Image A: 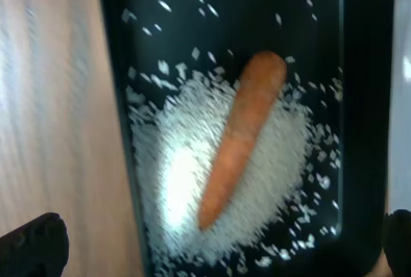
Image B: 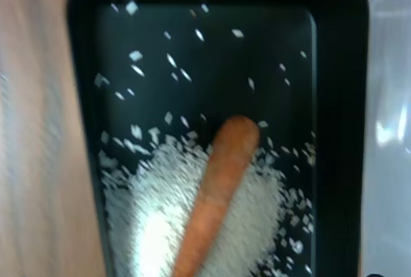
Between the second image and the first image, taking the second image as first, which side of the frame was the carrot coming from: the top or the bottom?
the bottom
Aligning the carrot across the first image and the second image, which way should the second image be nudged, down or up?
up
